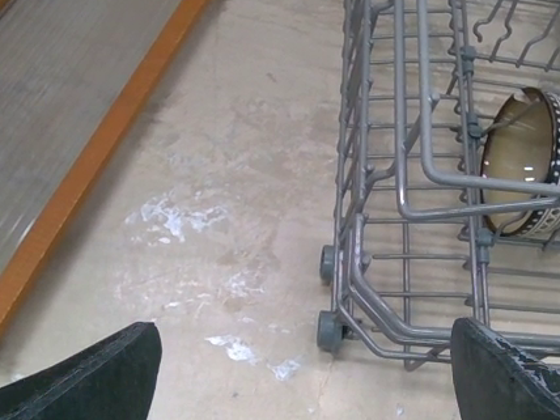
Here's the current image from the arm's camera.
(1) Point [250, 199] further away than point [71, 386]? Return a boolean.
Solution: true
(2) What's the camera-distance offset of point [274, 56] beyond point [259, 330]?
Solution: 12 cm
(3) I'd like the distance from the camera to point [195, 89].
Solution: 52 cm
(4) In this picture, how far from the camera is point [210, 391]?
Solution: 40 cm
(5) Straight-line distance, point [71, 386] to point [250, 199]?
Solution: 37 cm
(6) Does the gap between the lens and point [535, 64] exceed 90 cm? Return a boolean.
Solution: false
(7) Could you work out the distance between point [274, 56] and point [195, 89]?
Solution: 8 cm
